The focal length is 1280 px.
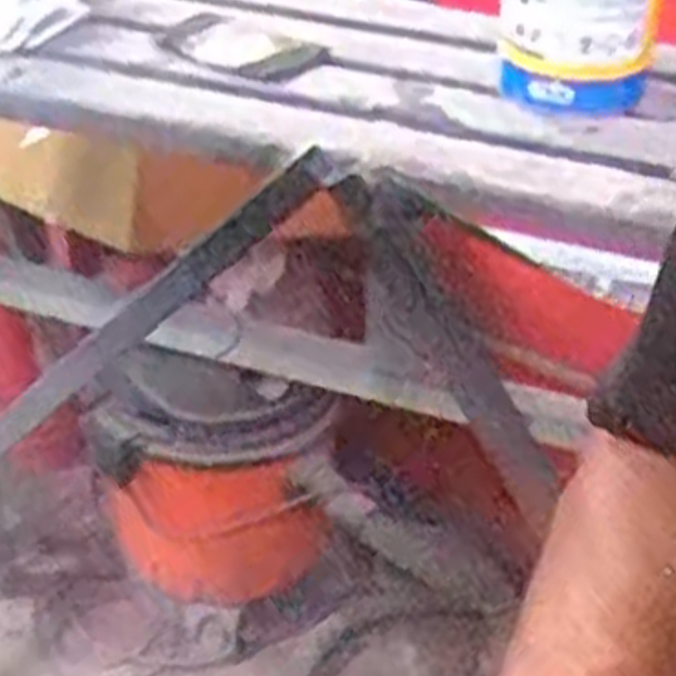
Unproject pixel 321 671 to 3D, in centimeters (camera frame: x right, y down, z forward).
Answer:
(-2.1, 42.4, 160.5)

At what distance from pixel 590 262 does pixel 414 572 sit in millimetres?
922

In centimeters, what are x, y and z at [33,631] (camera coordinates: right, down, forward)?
(-40.1, 38.6, 167.3)

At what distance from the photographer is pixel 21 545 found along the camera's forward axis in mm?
1725

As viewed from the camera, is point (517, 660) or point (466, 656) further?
point (466, 656)

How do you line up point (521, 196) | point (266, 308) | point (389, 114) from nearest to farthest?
point (521, 196) < point (389, 114) < point (266, 308)

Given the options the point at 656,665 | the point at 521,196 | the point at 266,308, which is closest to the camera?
the point at 656,665

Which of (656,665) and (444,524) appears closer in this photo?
(656,665)

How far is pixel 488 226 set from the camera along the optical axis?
804mm

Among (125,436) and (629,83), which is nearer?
(629,83)

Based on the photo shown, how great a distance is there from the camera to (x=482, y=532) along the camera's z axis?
1667mm

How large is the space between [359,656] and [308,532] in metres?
0.179

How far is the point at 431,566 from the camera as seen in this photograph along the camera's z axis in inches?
65.33

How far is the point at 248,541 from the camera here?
1.567 metres

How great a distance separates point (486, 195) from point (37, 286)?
725 millimetres

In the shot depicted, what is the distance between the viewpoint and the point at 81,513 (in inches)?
69.18

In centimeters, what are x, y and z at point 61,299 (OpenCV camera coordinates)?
(-30.0, -4.1, 141.2)

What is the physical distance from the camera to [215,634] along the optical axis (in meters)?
1.646

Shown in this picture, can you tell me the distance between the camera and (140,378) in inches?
55.19

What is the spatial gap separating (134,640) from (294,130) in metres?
0.968

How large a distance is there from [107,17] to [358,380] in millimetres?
442

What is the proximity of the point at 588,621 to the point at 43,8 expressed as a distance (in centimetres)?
74.6

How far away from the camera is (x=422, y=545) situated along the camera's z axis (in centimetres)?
165.3
